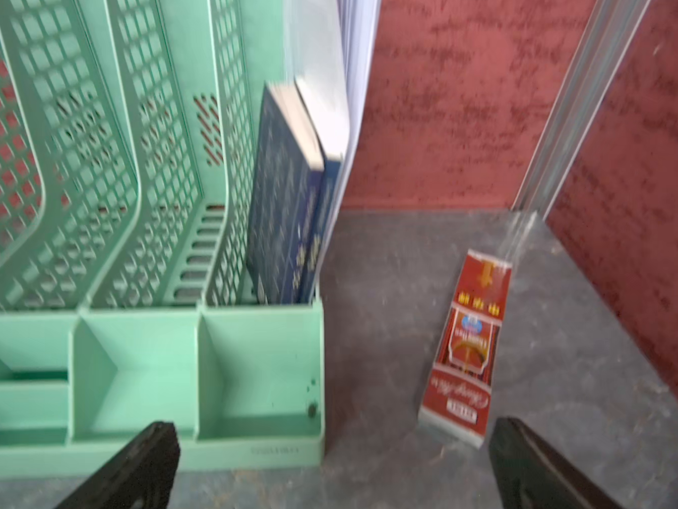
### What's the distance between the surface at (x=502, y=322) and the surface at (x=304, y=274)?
About 21 cm.

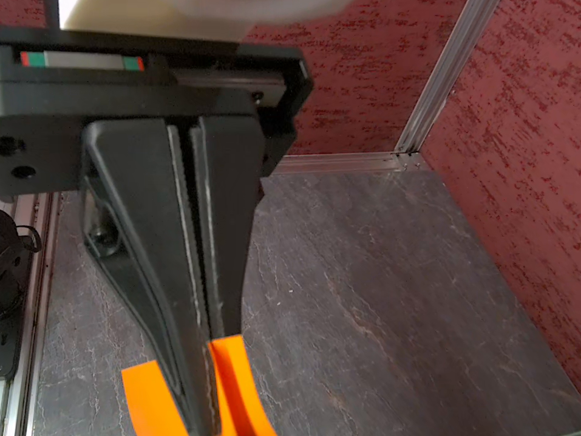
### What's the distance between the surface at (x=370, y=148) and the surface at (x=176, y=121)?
About 86 cm.

